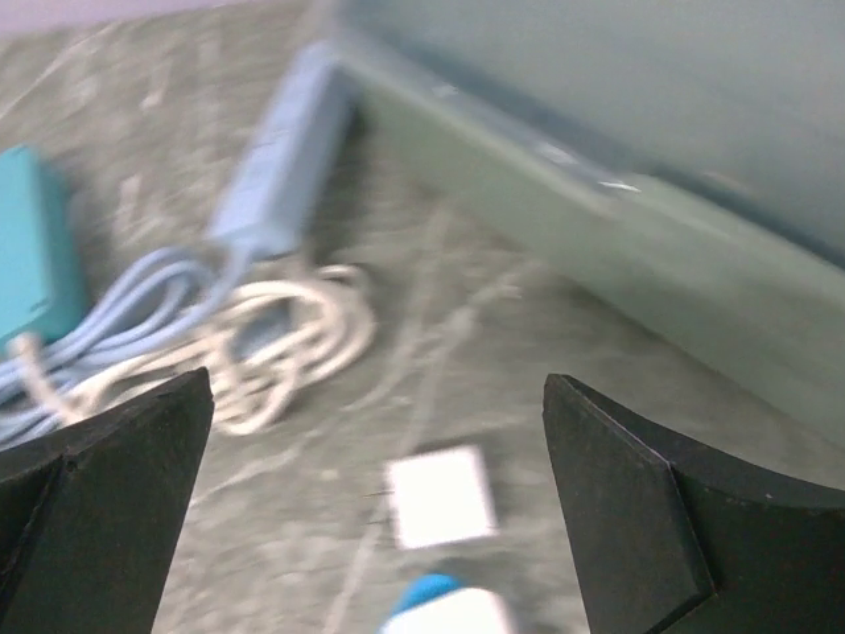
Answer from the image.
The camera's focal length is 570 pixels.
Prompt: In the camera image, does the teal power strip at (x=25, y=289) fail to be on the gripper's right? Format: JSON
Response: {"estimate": "yes"}

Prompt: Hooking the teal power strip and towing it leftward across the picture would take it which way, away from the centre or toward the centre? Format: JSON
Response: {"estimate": "away from the centre"}

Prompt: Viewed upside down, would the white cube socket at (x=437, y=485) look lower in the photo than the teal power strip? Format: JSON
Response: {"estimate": "no"}

